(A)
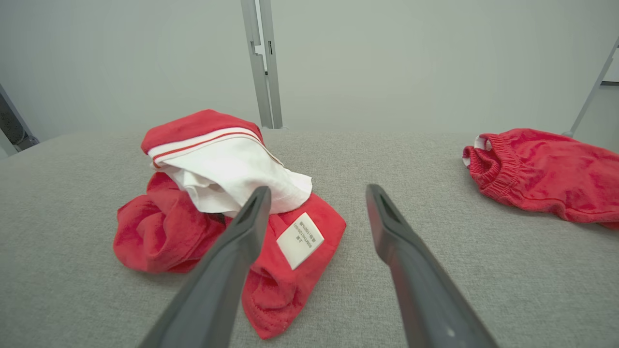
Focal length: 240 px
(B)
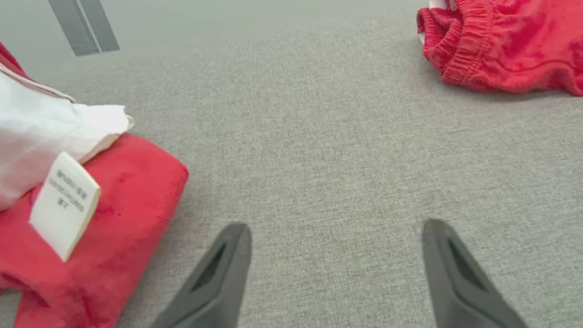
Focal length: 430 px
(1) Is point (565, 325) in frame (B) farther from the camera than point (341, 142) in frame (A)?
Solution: No
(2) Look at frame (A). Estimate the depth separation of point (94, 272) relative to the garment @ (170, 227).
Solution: 1.5 inches
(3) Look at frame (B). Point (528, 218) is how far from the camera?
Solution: 7.7 inches
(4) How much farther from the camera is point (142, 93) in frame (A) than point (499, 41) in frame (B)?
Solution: 21.9 inches
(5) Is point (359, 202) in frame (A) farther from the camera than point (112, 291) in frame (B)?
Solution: Yes
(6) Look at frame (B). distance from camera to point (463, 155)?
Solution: 9.3 inches
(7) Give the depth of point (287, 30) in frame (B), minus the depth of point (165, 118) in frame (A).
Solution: -17.4 inches
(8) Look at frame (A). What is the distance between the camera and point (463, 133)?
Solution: 17.5 inches
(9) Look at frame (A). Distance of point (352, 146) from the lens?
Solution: 15.5 inches
